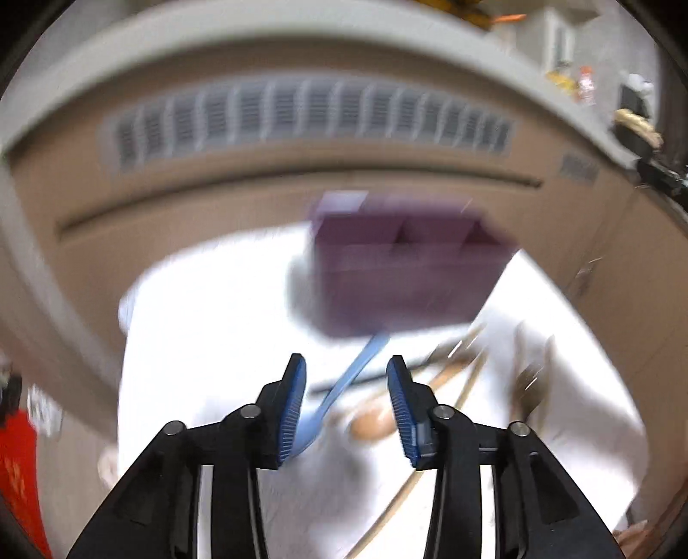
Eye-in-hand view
Q1. From the white table near column 206, row 326, how far is the light blue spoon near column 344, row 382?
A1. 15.4 centimetres

Q2. From the camera's point of view, is the light blue spoon near column 344, row 382 more than 30 centimetres away? Reply YES or NO.
A2. NO

Q3. So how far away from us is the white table near column 206, row 326 in this picture?
A3. 25.1 centimetres

Q4. the camera and the purple divided caddy near column 409, row 275 more than 9 centimetres apart? Reply YES or NO.
A4. YES

Q5. Give me the range from the camera to the point at column 497, row 441.
A5. 6.4 centimetres

Q6. Depth reading at the point at column 153, row 167?
A6. 21.9 centimetres

